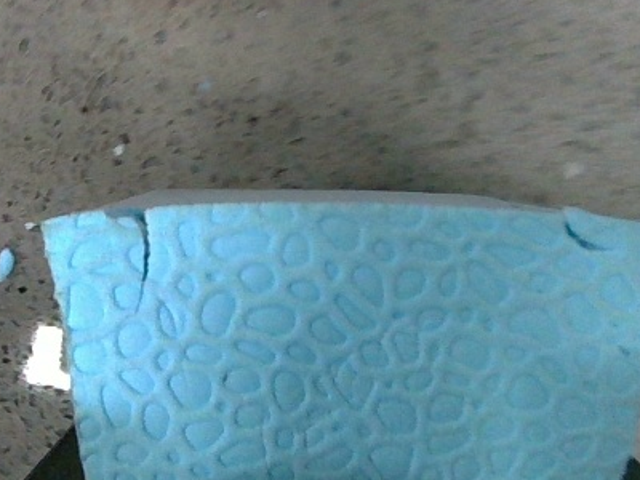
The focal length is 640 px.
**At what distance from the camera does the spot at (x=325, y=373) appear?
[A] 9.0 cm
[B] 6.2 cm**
B

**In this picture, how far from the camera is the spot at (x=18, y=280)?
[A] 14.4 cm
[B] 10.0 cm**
A

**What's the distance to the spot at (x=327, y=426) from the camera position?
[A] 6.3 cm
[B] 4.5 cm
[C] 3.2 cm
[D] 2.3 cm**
A

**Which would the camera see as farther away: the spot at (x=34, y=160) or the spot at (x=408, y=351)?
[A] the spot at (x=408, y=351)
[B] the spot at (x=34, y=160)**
B

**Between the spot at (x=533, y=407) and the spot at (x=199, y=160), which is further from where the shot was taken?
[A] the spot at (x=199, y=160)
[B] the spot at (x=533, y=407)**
A

